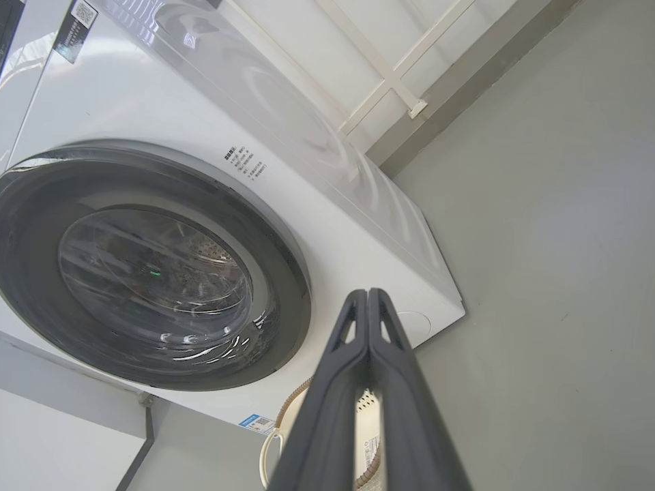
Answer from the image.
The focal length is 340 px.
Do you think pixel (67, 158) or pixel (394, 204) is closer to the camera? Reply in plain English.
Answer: Pixel (67, 158).
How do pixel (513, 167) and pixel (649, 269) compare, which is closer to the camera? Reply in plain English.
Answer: Going with pixel (649, 269).
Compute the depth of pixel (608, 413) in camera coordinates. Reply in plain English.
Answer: Roughly 35.2 centimetres.
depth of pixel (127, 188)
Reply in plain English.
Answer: Its depth is about 40.9 centimetres.
